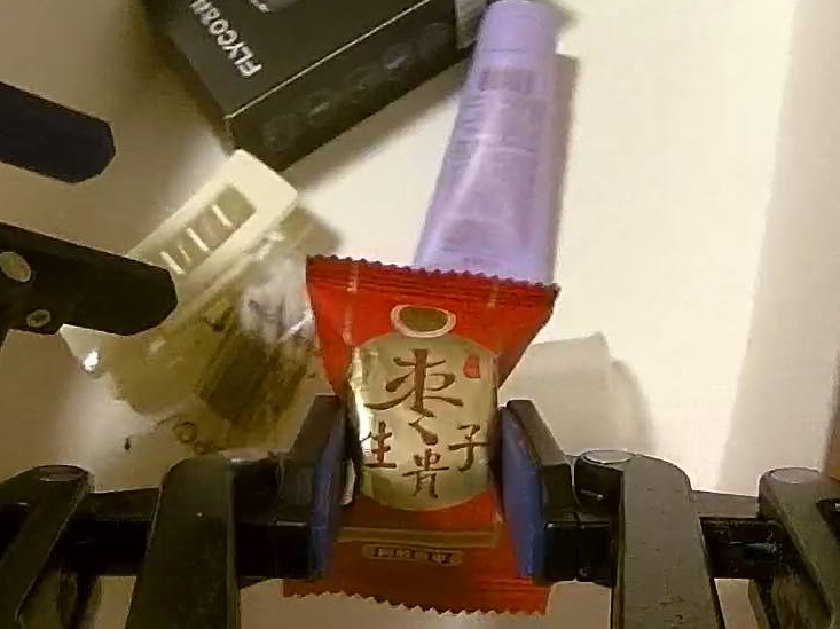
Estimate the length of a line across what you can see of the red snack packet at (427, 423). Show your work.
Real size: about 5.7 cm
Edge pixels: (416, 605), (437, 272)
Size in the image = sqrt((437 - 416)^2 + (605 - 272)^2) = 334 px
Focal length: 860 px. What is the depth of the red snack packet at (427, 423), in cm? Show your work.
Distance from the camera = focal length * real size / size in the image = 860 * 5.7 / 334 = 14.7 cm
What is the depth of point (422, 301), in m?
0.149
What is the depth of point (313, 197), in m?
0.302
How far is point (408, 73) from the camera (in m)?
0.310
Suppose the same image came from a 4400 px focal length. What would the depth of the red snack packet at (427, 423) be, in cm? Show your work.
Distance from the camera = focal length * real size / size in the image = 4400 * 5.7 / 334 = 75.1 cm
